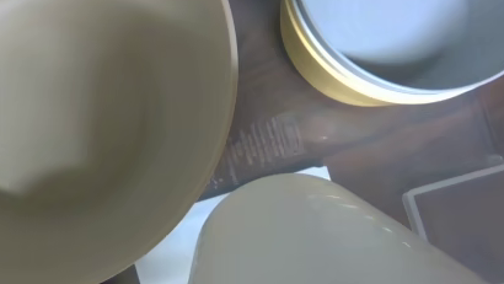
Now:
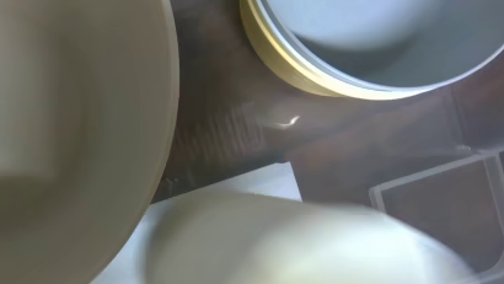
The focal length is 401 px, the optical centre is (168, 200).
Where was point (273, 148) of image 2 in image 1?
[311, 153]
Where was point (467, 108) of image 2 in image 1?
[498, 121]
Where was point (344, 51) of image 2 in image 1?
[379, 64]
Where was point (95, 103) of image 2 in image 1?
[154, 106]
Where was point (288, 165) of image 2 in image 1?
[324, 169]
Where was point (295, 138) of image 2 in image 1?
[332, 144]
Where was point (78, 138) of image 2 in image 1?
[137, 137]
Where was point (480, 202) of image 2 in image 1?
out of view
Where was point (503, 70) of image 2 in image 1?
out of view
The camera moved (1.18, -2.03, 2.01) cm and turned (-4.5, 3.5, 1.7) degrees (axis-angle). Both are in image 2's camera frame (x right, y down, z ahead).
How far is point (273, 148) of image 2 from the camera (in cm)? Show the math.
Same point in image 1: (311, 153)
Lens distortion: small
Without the rotation = (311, 153) rotated by (4.5, -3.5, -1.7) degrees = (284, 118)
Shift in y = 118 - 148 = -30 px
Pixels from centre = 118 - 200 = -82 px
Depth = (focal length * move down - pixels from centre * move ahead) / shift = (401 * (-2.03) - (-82) * 2.01) / (-30) = (-814.03 - (-164.82)) / (-30) = -649.21 / (-30) = 21.6 cm
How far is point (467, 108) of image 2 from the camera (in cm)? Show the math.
Same point in image 1: (498, 121)
Lens distortion: too large to triangulate
Depth: about 22.6 cm
